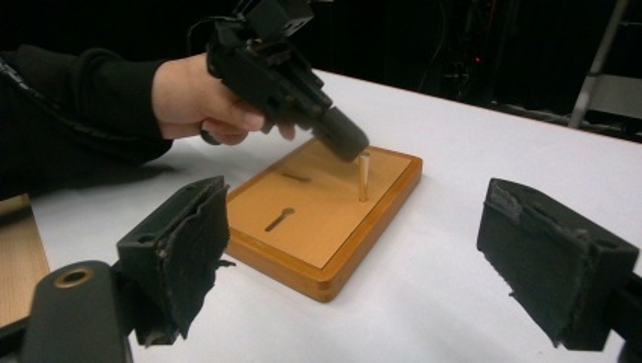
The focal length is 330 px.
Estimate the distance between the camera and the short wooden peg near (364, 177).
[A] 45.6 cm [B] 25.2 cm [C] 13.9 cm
B
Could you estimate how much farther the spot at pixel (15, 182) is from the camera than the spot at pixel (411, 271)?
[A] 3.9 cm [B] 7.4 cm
B
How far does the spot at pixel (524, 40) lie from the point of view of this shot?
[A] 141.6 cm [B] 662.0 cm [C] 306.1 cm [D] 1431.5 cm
A
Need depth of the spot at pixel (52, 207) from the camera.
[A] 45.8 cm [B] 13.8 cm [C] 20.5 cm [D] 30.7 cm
D
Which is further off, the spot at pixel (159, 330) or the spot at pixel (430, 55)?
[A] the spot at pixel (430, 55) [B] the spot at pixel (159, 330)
A
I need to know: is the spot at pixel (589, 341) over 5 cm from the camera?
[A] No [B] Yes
B
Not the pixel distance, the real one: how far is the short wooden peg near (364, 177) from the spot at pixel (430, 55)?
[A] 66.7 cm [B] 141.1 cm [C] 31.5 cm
B
